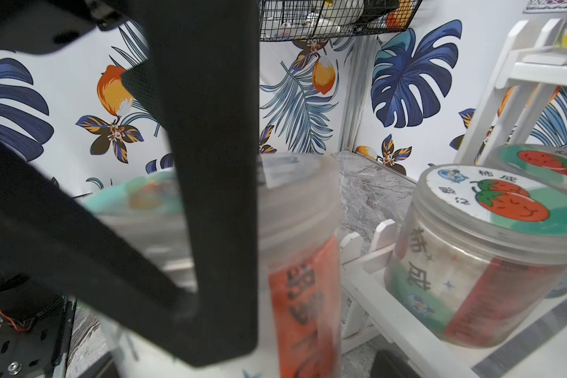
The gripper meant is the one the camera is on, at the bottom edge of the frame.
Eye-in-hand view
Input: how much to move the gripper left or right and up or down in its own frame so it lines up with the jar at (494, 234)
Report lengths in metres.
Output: 0.125 m right, 0.022 m up
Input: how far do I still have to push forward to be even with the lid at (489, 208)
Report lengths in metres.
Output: 0.070 m
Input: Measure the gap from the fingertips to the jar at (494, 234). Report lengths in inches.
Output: 5.4 in
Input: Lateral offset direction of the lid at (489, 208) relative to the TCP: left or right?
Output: right
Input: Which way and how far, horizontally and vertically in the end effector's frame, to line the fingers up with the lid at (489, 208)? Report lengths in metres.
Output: 0.133 m right, 0.028 m up
